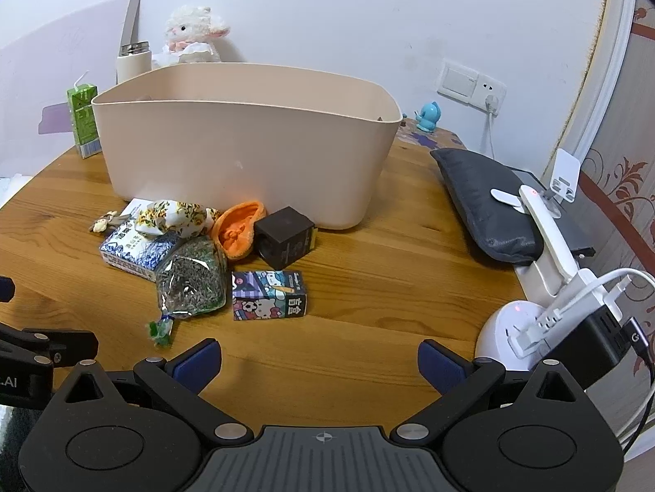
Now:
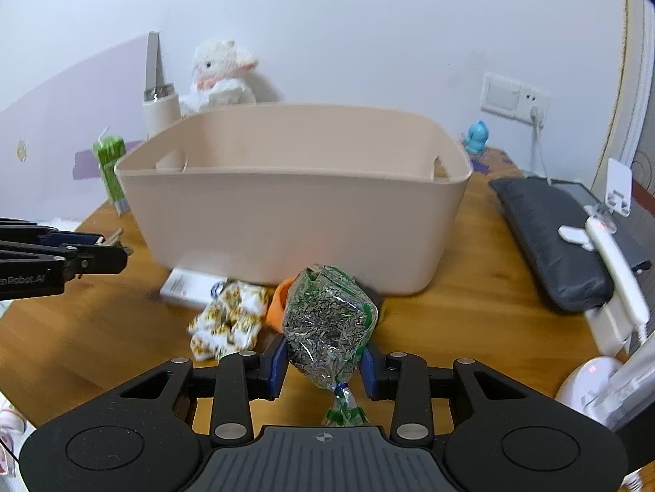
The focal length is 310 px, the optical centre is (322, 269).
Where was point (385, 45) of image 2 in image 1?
[352, 25]
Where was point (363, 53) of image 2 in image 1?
[329, 30]
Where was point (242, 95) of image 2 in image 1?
[210, 58]
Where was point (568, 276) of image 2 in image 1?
[497, 231]
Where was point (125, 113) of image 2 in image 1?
[96, 70]
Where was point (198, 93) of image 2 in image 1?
[169, 53]
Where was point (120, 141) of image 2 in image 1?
[94, 88]
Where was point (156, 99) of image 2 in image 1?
[131, 54]
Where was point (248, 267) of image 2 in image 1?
[198, 196]
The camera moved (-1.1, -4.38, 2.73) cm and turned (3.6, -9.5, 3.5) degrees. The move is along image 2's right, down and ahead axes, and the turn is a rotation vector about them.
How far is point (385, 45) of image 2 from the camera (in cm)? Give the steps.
In image 1: (352, 25)
Lens distortion: too large to triangulate
Estimated depth ≈ 51.9 cm
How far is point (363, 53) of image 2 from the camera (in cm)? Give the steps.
In image 1: (329, 30)
Lens distortion: too large to triangulate
Estimated depth ≈ 54.2 cm
